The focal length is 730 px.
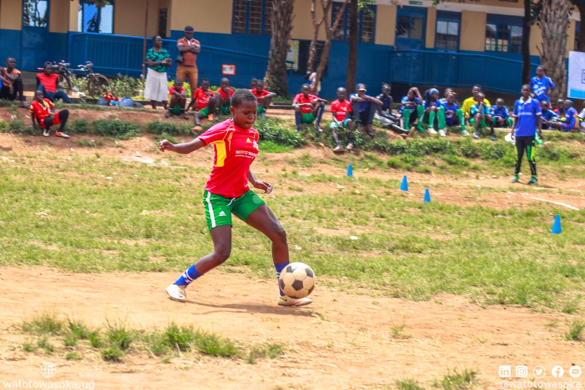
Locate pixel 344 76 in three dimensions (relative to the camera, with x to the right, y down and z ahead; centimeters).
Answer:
(209, -476, 2939)

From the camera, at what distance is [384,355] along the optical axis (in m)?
5.93

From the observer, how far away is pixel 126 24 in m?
26.9

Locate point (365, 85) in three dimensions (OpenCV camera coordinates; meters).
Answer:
(2.99, -4.48, 29.67)

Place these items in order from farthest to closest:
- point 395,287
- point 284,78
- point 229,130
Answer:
point 284,78
point 395,287
point 229,130

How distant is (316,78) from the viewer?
73.5 feet

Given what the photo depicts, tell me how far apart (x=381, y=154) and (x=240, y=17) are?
11.4 metres

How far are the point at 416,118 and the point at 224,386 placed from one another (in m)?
17.0

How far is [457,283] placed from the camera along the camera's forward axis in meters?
8.56

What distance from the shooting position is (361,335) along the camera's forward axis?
21.0 feet

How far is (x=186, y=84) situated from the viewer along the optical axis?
2317 centimetres

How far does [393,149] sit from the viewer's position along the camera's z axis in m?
19.3

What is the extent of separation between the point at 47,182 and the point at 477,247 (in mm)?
7714

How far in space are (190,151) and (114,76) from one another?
1792cm

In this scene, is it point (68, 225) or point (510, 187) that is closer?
point (68, 225)

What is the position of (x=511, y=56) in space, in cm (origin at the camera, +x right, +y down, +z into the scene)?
(978, -619, 3253)

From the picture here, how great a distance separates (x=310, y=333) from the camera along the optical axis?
6328mm

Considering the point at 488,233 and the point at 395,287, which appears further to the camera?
the point at 488,233

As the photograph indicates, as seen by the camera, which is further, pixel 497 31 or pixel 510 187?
pixel 497 31

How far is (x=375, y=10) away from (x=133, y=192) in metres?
19.3

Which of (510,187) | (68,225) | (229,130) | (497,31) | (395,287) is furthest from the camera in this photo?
(497,31)

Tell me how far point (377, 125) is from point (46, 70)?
29.3 feet

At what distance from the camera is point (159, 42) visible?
65.1 feet
